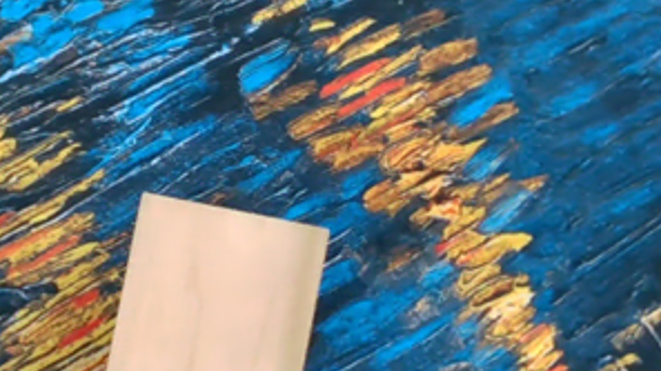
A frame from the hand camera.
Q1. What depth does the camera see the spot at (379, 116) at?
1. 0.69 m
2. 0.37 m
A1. 2.

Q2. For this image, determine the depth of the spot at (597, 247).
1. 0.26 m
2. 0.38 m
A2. 2.

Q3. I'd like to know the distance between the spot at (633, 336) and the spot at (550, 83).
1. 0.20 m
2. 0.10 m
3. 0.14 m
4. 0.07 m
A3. 2.

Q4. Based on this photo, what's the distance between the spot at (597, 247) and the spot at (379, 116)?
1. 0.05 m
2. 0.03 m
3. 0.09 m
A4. 3.

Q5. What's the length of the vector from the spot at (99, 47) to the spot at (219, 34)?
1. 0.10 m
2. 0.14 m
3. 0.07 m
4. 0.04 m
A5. 4.

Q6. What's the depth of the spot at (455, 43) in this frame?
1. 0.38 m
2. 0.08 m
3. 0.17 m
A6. 1.

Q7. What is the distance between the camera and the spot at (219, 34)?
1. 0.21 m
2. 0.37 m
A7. 2.

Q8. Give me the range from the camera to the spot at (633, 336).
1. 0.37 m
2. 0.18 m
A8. 1.

